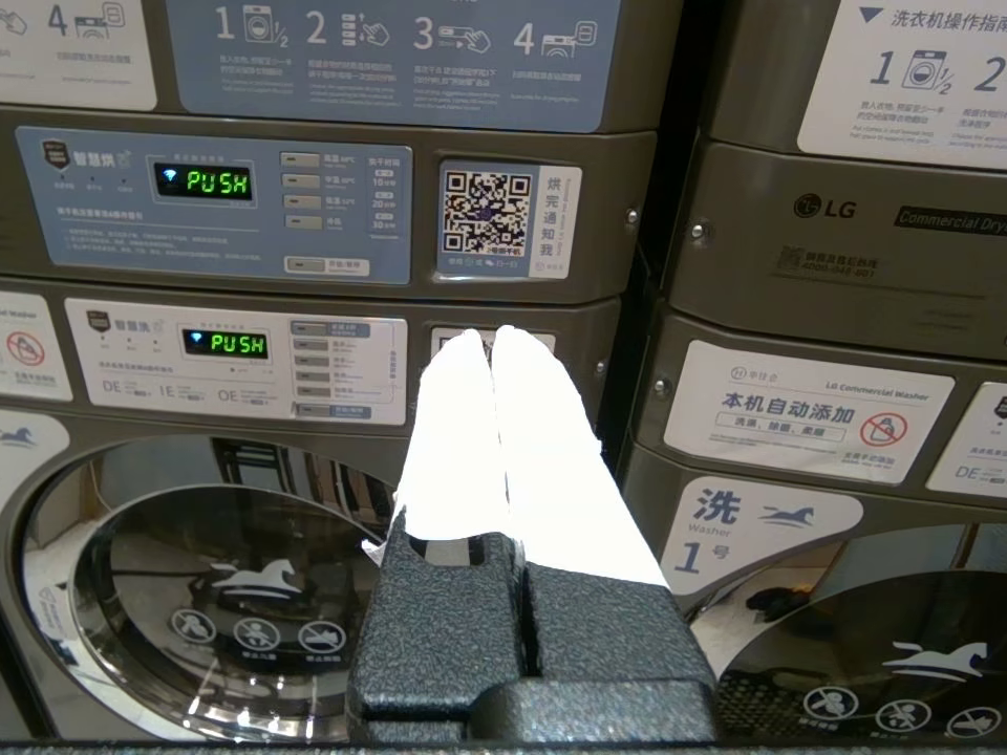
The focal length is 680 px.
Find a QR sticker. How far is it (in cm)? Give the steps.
Location: (488, 197)
Endpoints: (443, 210), (529, 215)
Span in pixels = √((529 - 443)² + (215 - 210)²) = 86 px
True span ≈ 6.3 cm
Depth = focal length × true span / span in pixels = 680 × 6.3 / 86 = 49.8 cm
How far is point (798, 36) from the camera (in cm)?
41.3
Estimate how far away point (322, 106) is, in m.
0.460
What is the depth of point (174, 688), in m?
0.826
